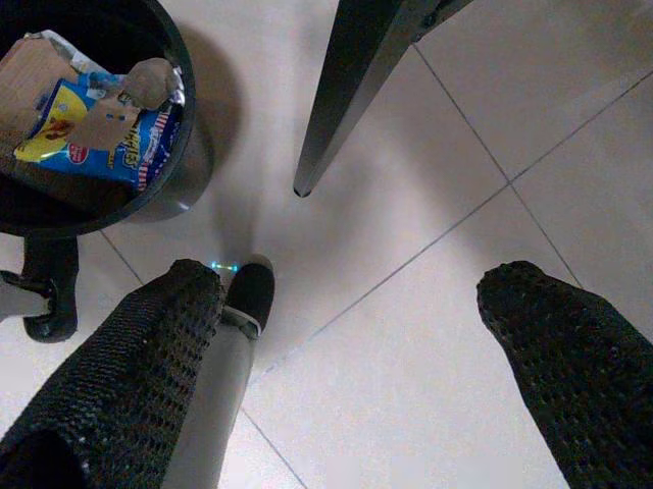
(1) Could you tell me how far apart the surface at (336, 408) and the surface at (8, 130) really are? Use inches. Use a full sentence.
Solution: Between the surface at (336, 408) and the surface at (8, 130), the distance is 21.8 inches.
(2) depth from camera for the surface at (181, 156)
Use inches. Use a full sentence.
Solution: The camera sees the surface at (181, 156) at a depth of 16.2 inches.
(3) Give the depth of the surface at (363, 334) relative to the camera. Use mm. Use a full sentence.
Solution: From where the picture was taken, the surface at (363, 334) is about 621 millimeters away.
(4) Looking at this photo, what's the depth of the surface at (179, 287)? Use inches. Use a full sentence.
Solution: The distance between the lens and the surface at (179, 287) is 3.2 inches.
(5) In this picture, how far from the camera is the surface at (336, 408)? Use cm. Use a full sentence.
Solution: The depth of the surface at (336, 408) is 61.7 centimeters.
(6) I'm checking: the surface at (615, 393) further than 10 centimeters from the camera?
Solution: No
